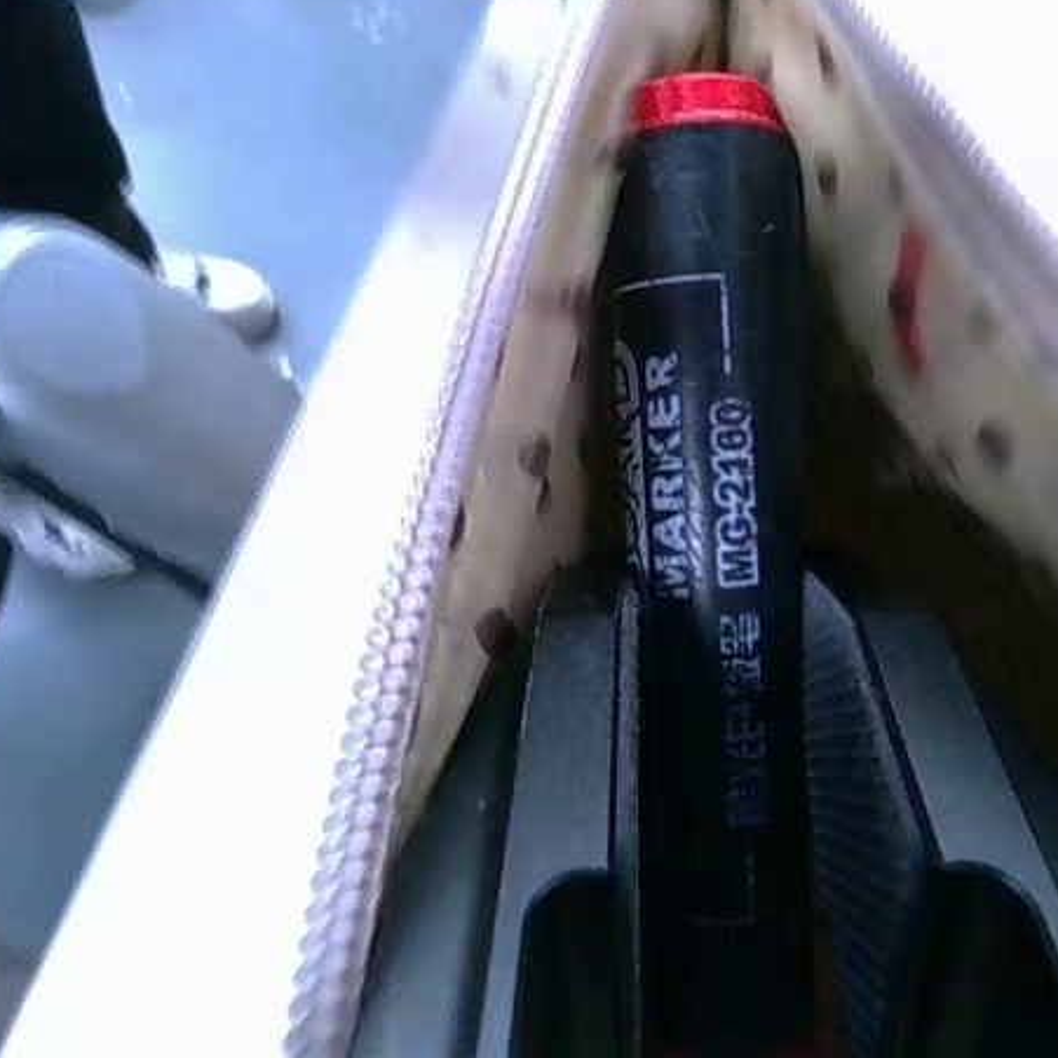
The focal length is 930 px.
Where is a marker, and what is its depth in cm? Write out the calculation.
Location: (707, 402)
Edge pixels: (628, 565), (802, 563)
Size in the image = √((802 - 628)² + (565 - 563)²) = 174 px
Actual size ≈ 1.6 cm
Depth = focal length · actual size / size in the image = 930 · 1.6 / 174 = 8.6 cm
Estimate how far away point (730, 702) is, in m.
0.083
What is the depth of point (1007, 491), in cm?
8.8
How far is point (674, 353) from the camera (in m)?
0.082
